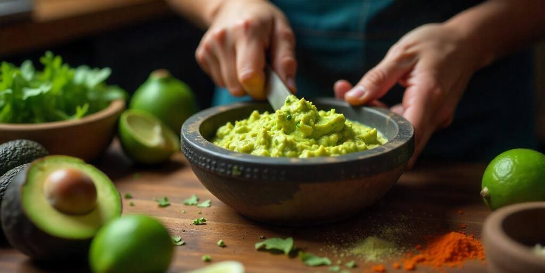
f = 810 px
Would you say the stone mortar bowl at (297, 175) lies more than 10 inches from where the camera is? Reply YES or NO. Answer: YES
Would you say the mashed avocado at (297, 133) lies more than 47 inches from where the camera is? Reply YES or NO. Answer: NO
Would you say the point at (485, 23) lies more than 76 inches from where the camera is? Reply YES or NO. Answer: NO
